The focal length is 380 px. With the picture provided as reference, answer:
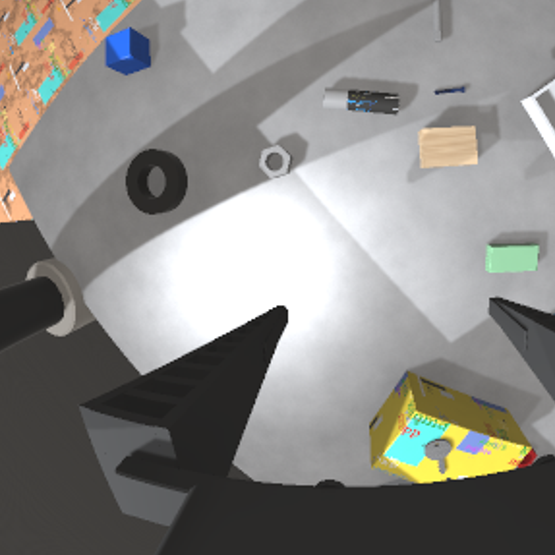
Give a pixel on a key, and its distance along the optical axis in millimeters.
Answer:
(438, 451), 290 millimeters

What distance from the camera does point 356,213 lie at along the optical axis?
327 mm

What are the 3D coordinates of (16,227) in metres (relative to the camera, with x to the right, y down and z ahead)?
(-0.444, -0.049, 0.546)

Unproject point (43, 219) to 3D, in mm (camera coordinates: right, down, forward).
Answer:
(-290, -49, 411)

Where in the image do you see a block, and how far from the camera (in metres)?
(447,146), 0.272 metres

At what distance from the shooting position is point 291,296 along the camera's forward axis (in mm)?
360

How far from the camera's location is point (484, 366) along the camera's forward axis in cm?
33.9

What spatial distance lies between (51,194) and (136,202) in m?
0.14

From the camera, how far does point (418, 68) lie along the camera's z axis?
0.926 ft

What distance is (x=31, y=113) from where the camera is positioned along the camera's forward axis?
1261mm

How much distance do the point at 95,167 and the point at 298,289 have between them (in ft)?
0.82

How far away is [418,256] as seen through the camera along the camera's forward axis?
32.5cm

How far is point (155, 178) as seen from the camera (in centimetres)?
36.2

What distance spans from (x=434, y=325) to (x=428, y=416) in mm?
92

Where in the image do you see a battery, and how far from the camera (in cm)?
(360, 101), 28.6 cm

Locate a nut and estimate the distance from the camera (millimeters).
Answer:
(265,161), 322 millimeters

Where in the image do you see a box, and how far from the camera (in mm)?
(441, 418), 287 mm

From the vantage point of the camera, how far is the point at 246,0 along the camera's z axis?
299 millimetres
